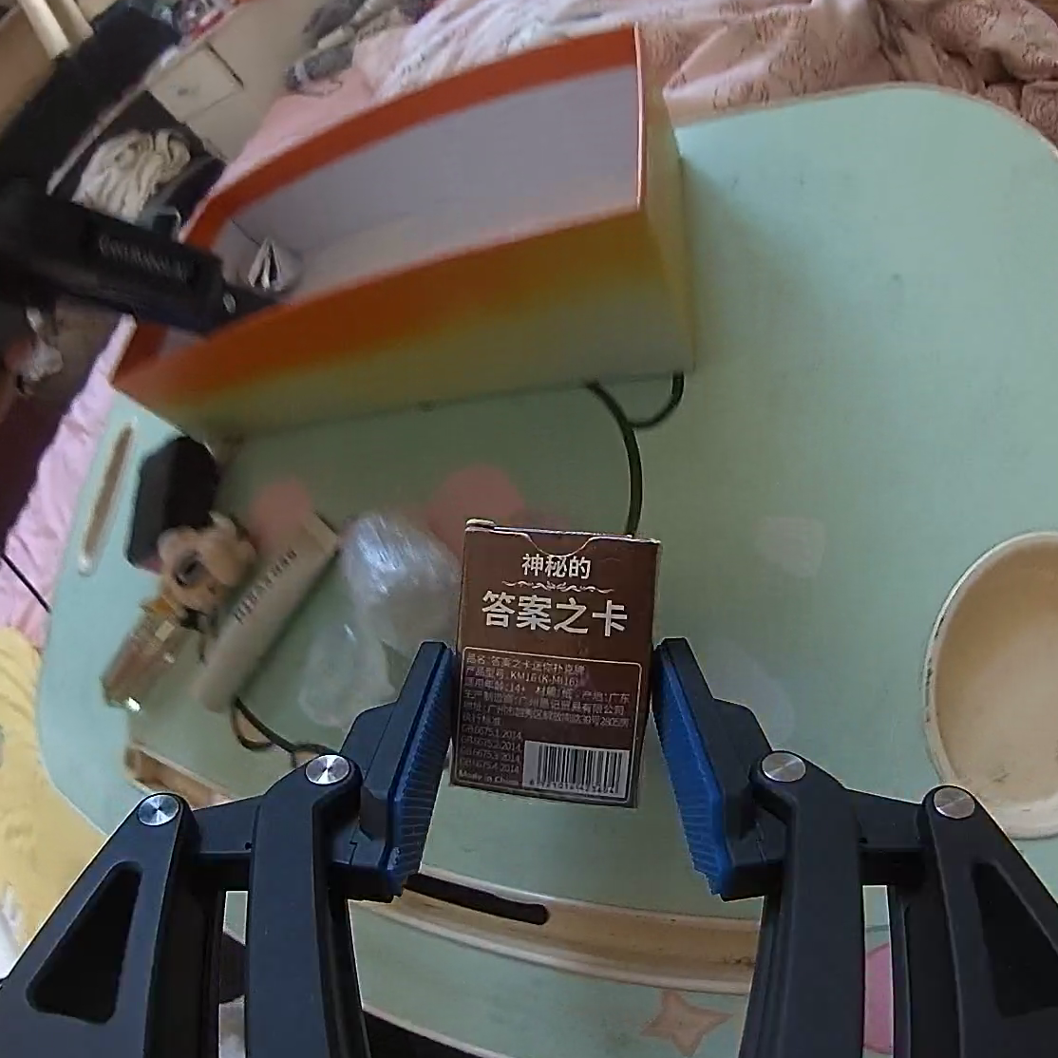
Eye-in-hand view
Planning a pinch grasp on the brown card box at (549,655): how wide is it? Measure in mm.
The brown card box at (549,655): about 38 millimetres.
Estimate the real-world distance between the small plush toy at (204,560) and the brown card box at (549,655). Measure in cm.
Just about 15.3 centimetres.
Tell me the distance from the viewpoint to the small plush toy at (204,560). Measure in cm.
Roughly 19.1 centimetres.
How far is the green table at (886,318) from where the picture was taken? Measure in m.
I'd say 0.159 metres.
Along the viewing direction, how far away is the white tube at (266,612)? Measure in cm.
Somewhere near 18.8 centimetres.
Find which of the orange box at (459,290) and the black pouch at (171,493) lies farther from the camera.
I think the black pouch.
